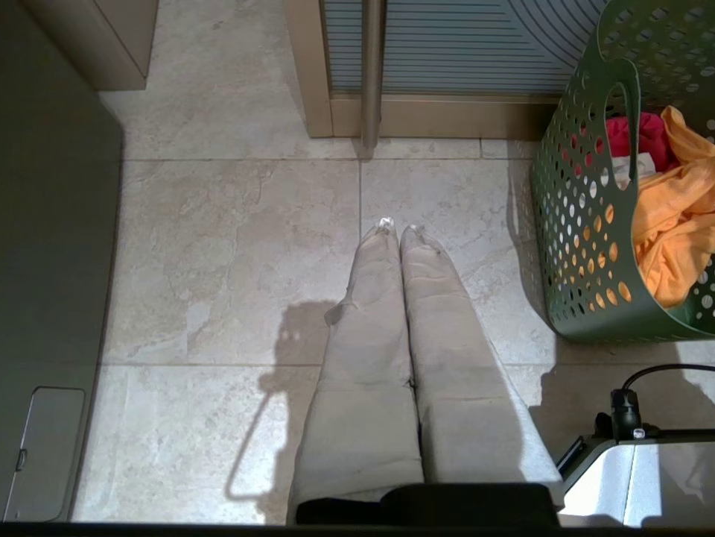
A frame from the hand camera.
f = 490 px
Depth estimate for the spot at pixel x=59, y=30, please. [centimetres] Use a full sentence. Answer: Judging by eye, the spot at pixel x=59, y=30 is 70.4 centimeters from the camera.
Say whether the spot at pixel x=644, y=135 sits closer to the lens than the spot at pixel x=324, y=155 does. Answer: Yes
Estimate the distance from the camera to the spot at pixel x=649, y=371. [centimetres] Use a full sentence. Answer: The distance from the camera to the spot at pixel x=649, y=371 comes out to 69.1 centimeters.
